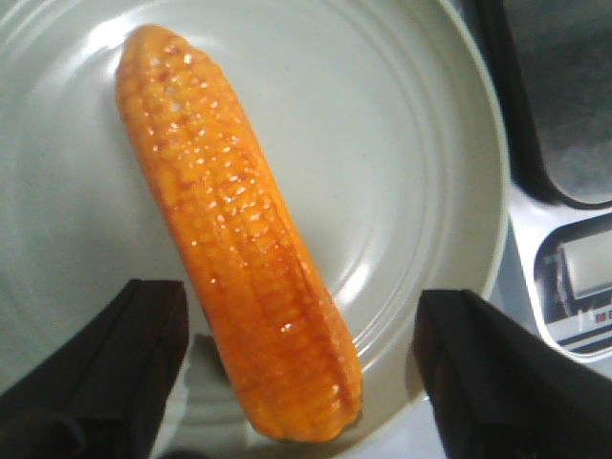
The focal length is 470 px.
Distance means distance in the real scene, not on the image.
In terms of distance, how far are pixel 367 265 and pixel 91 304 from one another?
9.8 centimetres

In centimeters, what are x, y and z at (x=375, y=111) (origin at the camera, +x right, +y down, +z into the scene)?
(2.7, -3.8, 18.2)

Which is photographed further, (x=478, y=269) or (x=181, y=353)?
(x=478, y=269)

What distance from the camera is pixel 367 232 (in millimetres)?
178

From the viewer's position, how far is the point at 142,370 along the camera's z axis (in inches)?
3.12

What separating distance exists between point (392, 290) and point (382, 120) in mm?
65

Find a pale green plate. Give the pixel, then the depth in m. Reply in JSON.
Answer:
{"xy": [402, 143], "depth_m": 0.182}

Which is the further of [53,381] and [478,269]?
[478,269]

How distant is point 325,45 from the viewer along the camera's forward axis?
0.593 feet

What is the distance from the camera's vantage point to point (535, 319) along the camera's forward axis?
0.172 meters

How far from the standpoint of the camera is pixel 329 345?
0.135 m

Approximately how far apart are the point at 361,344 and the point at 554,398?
10.5 cm

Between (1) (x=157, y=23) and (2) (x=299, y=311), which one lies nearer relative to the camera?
(2) (x=299, y=311)

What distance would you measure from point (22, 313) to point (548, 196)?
0.184m

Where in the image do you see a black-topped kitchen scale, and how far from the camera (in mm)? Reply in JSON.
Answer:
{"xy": [564, 154], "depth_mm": 162}

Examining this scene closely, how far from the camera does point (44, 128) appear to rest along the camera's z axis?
158 mm

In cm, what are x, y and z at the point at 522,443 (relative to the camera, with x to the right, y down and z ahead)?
(3.2, 3.5, 7.0)

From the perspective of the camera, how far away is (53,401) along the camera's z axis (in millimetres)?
71

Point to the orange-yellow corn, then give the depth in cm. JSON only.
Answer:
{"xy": [234, 230], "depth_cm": 13.3}

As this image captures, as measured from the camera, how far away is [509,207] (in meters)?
0.172
